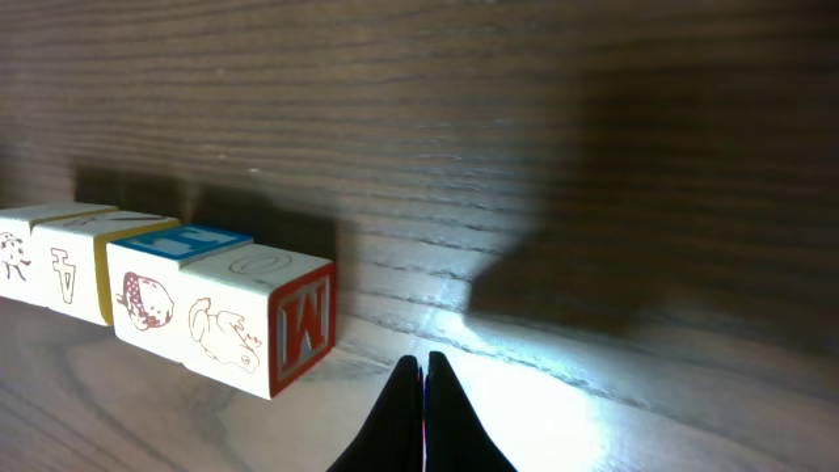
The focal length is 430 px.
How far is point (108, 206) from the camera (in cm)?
15.8
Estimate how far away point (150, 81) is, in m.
0.140
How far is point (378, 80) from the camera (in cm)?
10.9
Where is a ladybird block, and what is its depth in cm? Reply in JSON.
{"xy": [150, 256], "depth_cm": 11.3}
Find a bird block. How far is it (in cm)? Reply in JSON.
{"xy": [21, 286], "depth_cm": 14.0}
